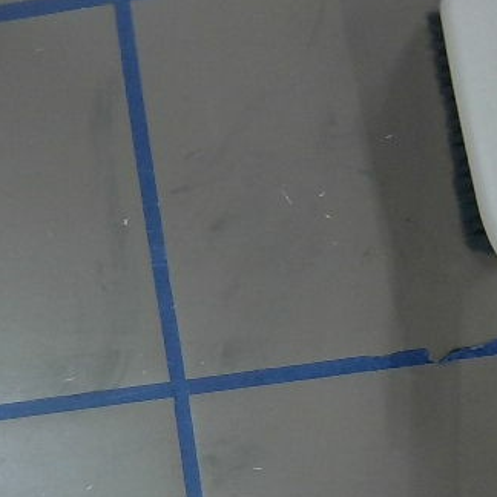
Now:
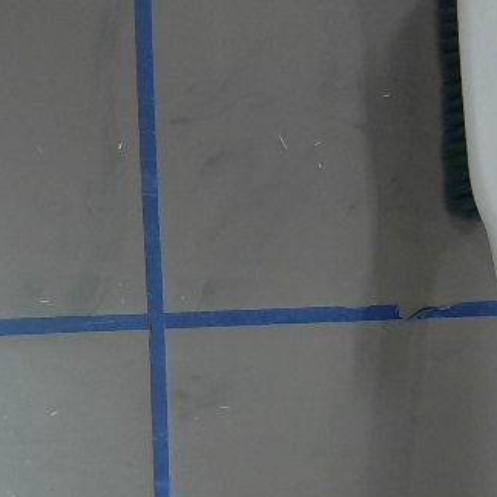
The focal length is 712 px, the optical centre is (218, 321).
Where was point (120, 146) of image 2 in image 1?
[126, 221]
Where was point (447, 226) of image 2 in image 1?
[470, 262]
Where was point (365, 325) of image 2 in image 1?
[394, 373]
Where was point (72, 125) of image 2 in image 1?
[78, 206]
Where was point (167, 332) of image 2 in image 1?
[192, 398]
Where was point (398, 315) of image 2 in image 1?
[427, 359]
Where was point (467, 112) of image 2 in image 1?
[469, 148]
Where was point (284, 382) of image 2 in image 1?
[315, 438]
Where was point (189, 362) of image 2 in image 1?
[216, 426]
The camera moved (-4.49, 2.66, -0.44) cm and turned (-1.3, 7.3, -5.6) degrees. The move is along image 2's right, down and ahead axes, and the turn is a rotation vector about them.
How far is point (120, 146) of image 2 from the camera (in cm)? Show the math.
In image 1: (126, 221)
Lens distortion: small
Without the rotation = (126, 221) rotated by (1.3, -7.3, 5.6) degrees = (43, 189)
Parallax in x = 43 - 120 = -77 px
Pixels from centre = 43 - 218 = -175 px
Depth = (focal length * move right - pixels from centre * move ahead) / parallax = (712 * (-4.49) - (-175) * (-0.44)) / (-77) = (-3196.88 - 77) / (-77) = -3273.88 / (-77) = 42.5 cm
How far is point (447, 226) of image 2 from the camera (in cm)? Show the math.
In image 1: (470, 262)
Lens distortion: small
Without the rotation = (470, 262) rotated by (1.3, -7.3, 5.6) degrees = (377, 268)
Parallax in x = 377 - 447 = -70 px
Pixels from centre = 377 - 218 = 159 px
Depth = (focal length * move right - pixels from centre * move ahead) / parallax = (712 * (-4.49) - 159 * (-0.44)) / (-70) = (-3196.88 - (-69.96)) / (-70) = -3126.92 / (-70) = 44.7 cm
